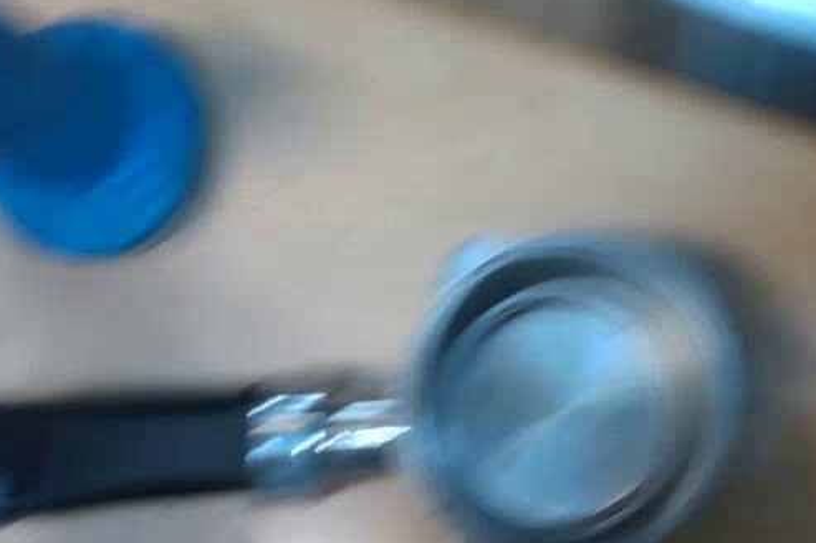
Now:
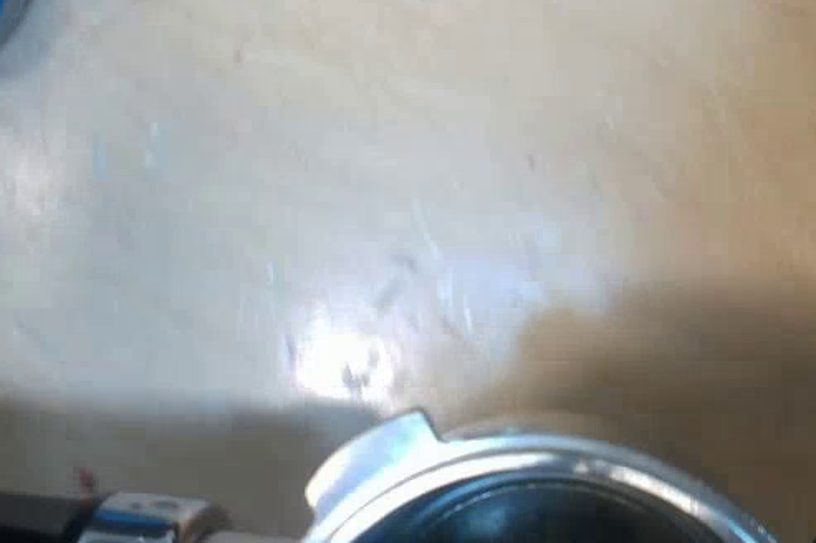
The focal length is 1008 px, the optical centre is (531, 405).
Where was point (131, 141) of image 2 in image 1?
[261, 282]
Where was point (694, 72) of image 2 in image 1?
[653, 193]
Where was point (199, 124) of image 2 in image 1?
[310, 265]
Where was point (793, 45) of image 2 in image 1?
[717, 169]
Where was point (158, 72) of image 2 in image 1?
[279, 232]
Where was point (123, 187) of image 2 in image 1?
[255, 315]
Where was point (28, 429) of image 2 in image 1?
[182, 506]
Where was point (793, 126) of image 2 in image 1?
[725, 221]
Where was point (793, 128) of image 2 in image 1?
[725, 222]
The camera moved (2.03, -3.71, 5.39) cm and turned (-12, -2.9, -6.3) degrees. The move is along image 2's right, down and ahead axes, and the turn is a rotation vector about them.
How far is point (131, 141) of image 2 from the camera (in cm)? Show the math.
In image 1: (261, 282)
Lens distortion: small
Without the rotation = (261, 282) rotated by (12, 2.9, 6.3) degrees = (330, 34)
Disparity in x = 330 − 131 = 199 px
Pixels from centre = 330 − 531 = -201 px
Depth = (focal length × move right − pixels from centre × move ahead) ÷ disparity = (1008 × 2.03 − (-201) × 5.39) ÷ 199 = (2046.24 − (-1083.39)) ÷ 199 = 3129.63 ÷ 199 = 15.7 cm
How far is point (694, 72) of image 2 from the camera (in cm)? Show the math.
In image 1: (653, 193)
Lens distortion: small
Without the rotation = (653, 193) rotated by (12, 2.9, 6.3) degrees = (752, -24)
Disparity in y = -24 − 72 = -96 px
Pixels from centre = -24 − 405 = -429 px
Depth = (focal length × move down − pixels from centre × move ahead) ÷ disparity = (1008 × (-3.71) − (-429) × 5.39) ÷ (-96) = (-3739.68 − (-2312.31)) ÷ (-96) = -1427.37 ÷ (-96) = 14.9 cm
